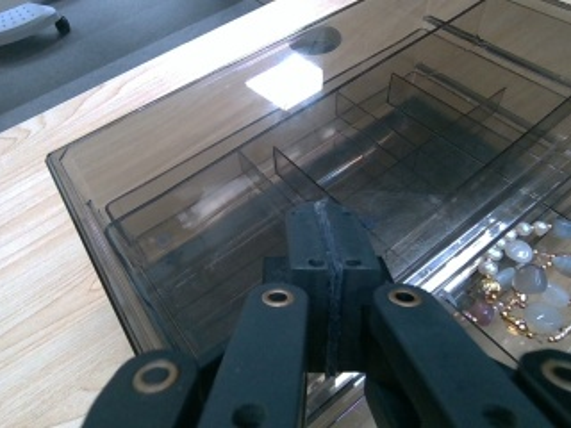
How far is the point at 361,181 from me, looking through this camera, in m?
0.244
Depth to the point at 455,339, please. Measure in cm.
6.1
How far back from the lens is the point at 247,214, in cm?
22.4
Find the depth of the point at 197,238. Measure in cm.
21.3
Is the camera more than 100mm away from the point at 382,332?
nope
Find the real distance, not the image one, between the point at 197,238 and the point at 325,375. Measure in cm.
14.2
